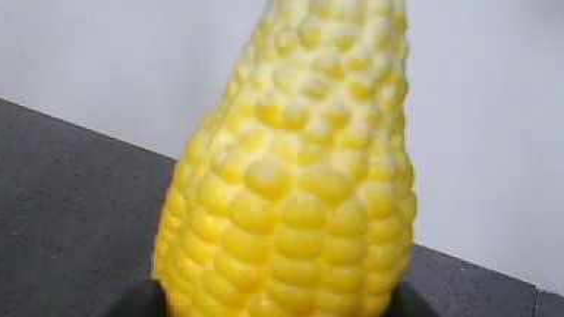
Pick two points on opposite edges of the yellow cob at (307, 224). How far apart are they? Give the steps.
Physical span ≈ 3.9 cm
Endpoints: (162, 216), (411, 231)
Apparent span = √((411 − 162)² + (231 − 216)²) = 249 px
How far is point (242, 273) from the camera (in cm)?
9.9
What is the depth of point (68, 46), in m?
0.687
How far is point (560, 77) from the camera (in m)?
0.509
